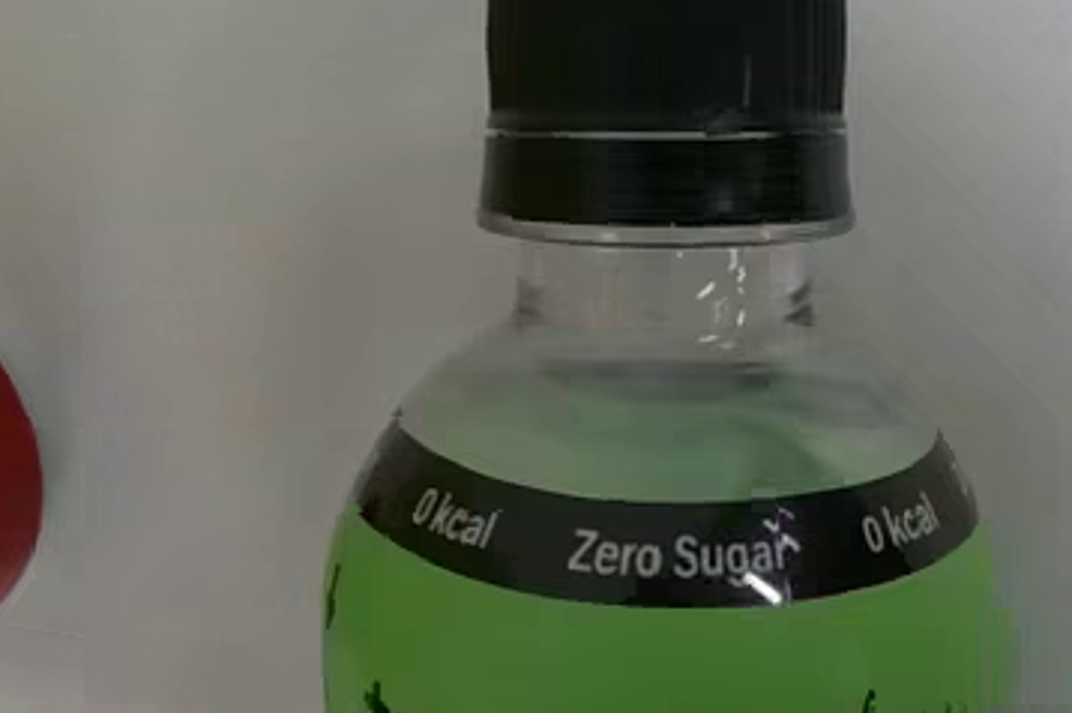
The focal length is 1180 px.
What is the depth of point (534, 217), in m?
0.10
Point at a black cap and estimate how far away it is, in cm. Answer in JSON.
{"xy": [627, 79], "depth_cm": 9.2}
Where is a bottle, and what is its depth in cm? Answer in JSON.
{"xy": [657, 705], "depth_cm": 8.5}
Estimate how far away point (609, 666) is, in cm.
8.5
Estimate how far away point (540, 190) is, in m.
0.10
